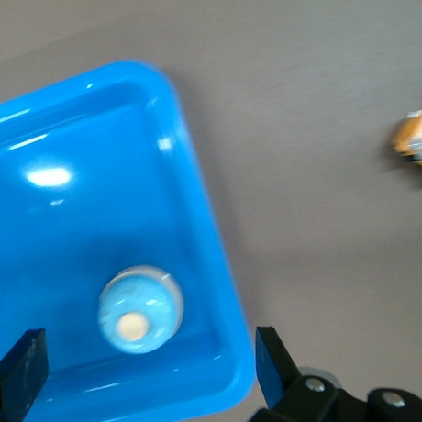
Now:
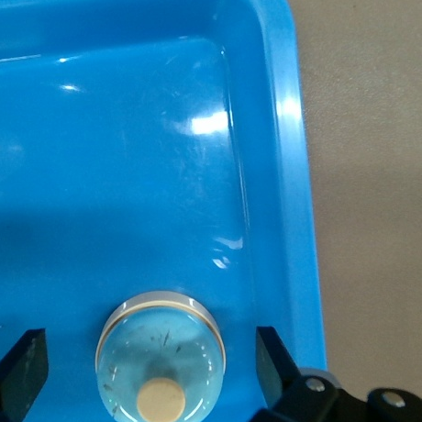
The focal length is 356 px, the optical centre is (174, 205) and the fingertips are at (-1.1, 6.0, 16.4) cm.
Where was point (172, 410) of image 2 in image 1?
[139, 331]
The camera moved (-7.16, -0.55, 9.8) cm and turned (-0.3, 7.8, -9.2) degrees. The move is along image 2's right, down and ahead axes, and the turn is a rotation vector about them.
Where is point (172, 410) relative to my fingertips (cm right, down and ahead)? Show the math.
Match in image 1: (139, 331)
Lens distortion: small
With the camera's turn undone = (139, 331) rotated by (0.3, -7.8, 9.2) degrees = (69, 321)
Disparity in x = 69 − 172 = -103 px
Pixels from centre = 69 − 174 = -105 px
Depth = (focal length × move right − pixels from centre × move ahead) ÷ disparity = (356 × (-7.16) − (-105) × 9.8) ÷ (-103) = (-2548.96 − (-1029)) ÷ (-103) = -1519.96 ÷ (-103) = 14.8 cm
Right of the camera = (x − centre x) × depth ÷ focal length = (172 − 174) × 14.8 ÷ 356 = -0.1 cm
Down from the camera = (y − centre y) × depth ÷ focal length = (410 − 205) × 14.8 ÷ 356 = 8.5 cm
Offset = (right, down, depth) − fingertips = (-0.1, 8.5, 14.8) − (-1.1, 6.0, 16.4) = (1.0, 2.5, -1.6) cm
Between the fingers? no
